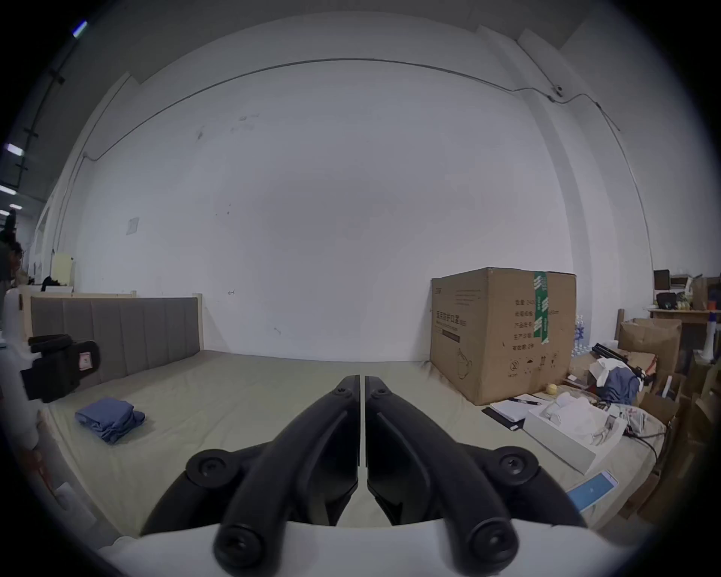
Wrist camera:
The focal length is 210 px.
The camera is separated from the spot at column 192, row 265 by 4.0 ft.
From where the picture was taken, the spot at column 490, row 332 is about 2.1 ft away.
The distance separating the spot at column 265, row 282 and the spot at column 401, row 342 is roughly 3.0 ft.
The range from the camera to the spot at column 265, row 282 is 4.0 ft.
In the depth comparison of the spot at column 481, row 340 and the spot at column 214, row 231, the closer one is the spot at column 481, row 340.
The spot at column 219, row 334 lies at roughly 4.0 ft from the camera.
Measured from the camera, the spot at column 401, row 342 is 4.1 ft away.
